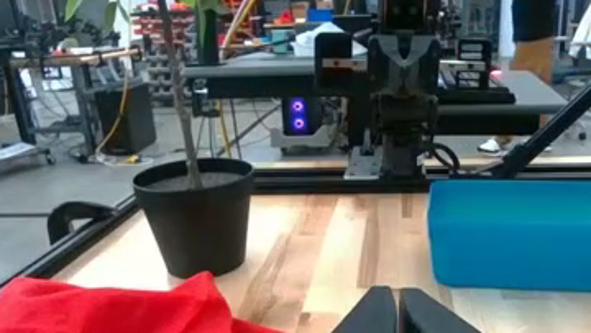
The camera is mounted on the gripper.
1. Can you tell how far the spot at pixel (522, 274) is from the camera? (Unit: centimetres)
48.5 cm
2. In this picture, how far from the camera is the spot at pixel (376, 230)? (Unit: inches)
25.9 in
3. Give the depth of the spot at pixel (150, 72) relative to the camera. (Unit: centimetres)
437.4 cm
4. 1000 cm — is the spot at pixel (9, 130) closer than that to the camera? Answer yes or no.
yes
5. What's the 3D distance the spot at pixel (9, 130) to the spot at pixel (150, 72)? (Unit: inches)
60.9 in
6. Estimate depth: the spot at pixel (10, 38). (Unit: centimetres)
451.5 cm
